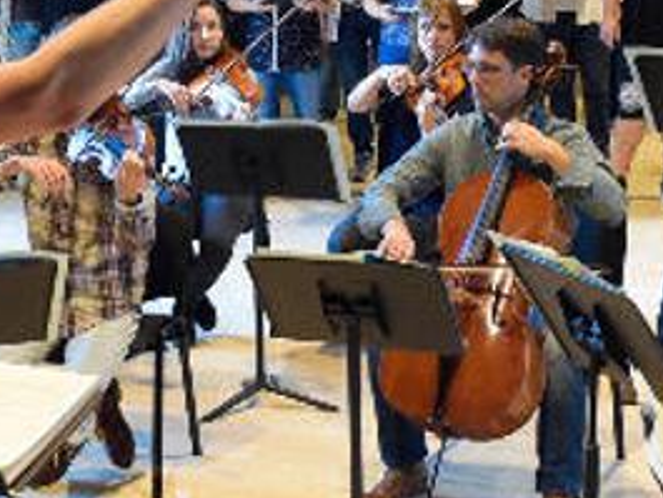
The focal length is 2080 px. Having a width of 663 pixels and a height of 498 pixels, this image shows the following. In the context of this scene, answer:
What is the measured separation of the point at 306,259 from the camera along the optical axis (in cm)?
501

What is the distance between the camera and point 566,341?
13.7 feet

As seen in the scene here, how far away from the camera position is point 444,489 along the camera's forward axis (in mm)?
6231

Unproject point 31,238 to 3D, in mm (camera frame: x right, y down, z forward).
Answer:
(-910, -30, 6271)

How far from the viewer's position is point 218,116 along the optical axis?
7.24 meters

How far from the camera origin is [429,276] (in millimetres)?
4854

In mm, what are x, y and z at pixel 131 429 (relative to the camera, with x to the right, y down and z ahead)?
(-648, 583, 6696)

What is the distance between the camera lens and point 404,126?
9.35m

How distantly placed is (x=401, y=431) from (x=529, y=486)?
465 millimetres

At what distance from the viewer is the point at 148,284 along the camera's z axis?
23.3 ft

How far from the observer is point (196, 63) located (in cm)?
751

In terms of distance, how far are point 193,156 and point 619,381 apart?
247cm

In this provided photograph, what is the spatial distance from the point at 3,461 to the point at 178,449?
12.6 feet

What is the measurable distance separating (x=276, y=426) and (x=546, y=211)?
1.52 metres

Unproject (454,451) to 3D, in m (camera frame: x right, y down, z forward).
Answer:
(0.39, 0.64, 6.58)

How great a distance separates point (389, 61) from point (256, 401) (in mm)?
2612

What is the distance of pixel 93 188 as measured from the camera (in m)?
6.23

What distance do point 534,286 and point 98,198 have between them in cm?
226
